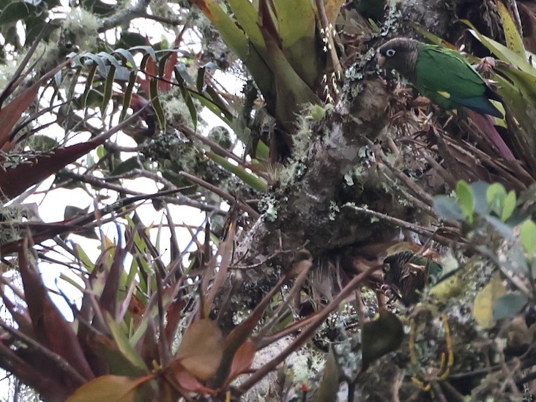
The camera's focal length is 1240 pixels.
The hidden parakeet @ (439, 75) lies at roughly 1.67 m from the camera.
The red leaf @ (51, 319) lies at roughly 1.27 m from the camera.
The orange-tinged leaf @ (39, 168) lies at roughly 1.54 m from the camera.
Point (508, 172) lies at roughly 1.55 m from the camera.
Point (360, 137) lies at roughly 1.65 m from the camera.
